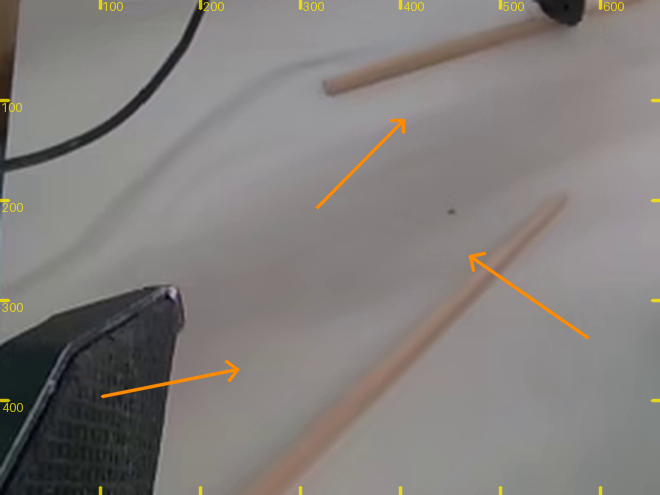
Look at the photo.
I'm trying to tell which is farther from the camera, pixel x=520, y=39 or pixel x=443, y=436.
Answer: Pixel x=520, y=39.
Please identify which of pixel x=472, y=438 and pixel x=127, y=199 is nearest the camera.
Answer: Pixel x=472, y=438.
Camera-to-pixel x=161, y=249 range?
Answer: Approximately 40.5 cm.
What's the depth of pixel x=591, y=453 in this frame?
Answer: Approximately 32.2 cm.
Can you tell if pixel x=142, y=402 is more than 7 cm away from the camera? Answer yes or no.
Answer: Yes.
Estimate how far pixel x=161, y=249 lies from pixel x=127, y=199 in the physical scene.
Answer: Approximately 3.9 cm.
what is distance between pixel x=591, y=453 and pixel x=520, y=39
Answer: Approximately 27.1 cm.
